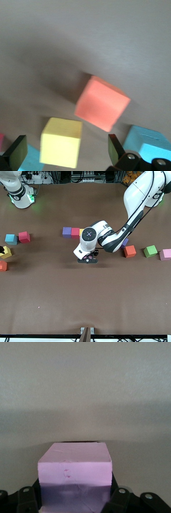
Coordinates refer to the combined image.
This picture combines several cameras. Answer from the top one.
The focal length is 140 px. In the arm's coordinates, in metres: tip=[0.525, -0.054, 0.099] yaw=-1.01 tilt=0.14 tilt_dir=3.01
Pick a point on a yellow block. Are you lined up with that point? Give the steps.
Yellow block: at (60, 141)
Where the gripper would land: (75, 105)
Error right in the image: about -0.020 m
Error up in the image: about -0.043 m
Image right, in the arm's axes = (cos(yaw), sin(yaw)) = (cos(-1.01), sin(-1.01)) = (0.532, -0.847)
Image up, in the arm's axes = (-sin(yaw), cos(yaw)) = (0.847, 0.532)
Move = error right * image right + error up * image up = -0.020 * (0.532, -0.847) + (-0.043) * (0.847, 0.532) = (-0.047, -0.006) m
New position = tip + move = (0.525, -0.054) + (-0.047, -0.006) = (0.478, -0.060) m
Length of the move = sqrt((-0.047)^2 + (-0.006)^2) = 0.047 m
Lined up (within 0.02 m)? 0.047 >= 0.02, so no
